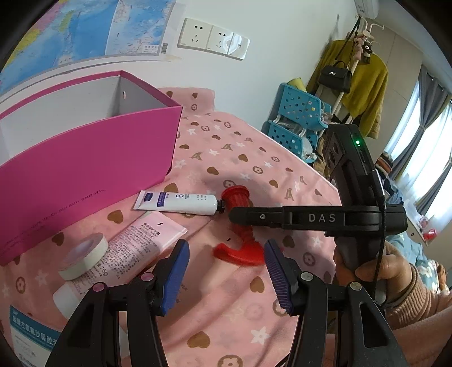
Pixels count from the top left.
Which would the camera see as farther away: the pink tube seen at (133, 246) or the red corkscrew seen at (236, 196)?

The red corkscrew is more distant.

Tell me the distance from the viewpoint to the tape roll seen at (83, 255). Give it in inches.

Maybe 3.8 in.

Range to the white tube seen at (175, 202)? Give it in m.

Approximately 0.186 m.

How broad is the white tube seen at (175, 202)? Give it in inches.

Best guess: 0.9 in.

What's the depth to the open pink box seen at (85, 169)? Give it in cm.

Close to 11.7 cm.

